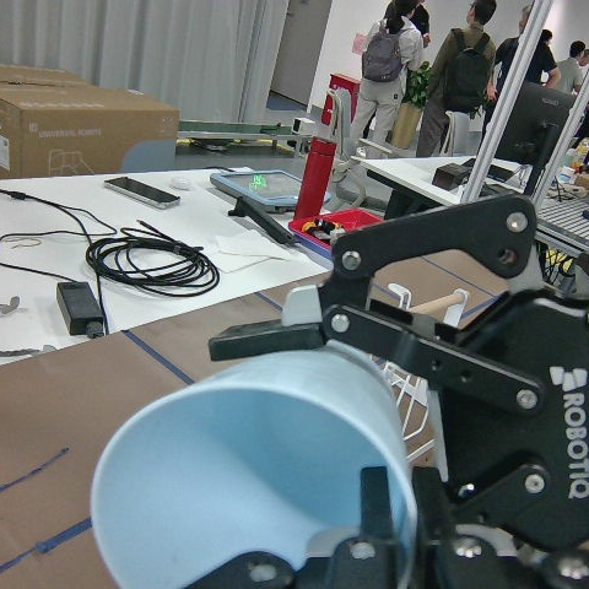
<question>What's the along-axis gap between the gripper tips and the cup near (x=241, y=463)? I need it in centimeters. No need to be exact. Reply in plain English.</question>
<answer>3 centimetres.</answer>
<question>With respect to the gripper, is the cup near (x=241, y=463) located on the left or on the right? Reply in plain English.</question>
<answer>Left!</answer>
